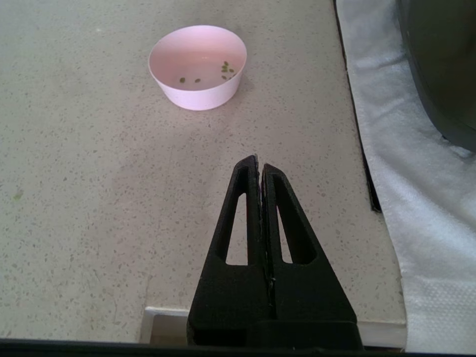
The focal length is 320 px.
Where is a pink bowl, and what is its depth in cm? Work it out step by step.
Position in the image: (197, 67)
Edges: (149, 54), (241, 77)
Size in pixels = sqrt((241 - 149)^2 + (77 - 54)^2) = 95 px
Actual size: about 12.2 cm
Depth = focal length * actual size / size in pixels = 320 * 12.2 / 95 = 41.1 cm
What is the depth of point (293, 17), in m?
0.52
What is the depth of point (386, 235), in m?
0.32
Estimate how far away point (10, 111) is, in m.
0.43
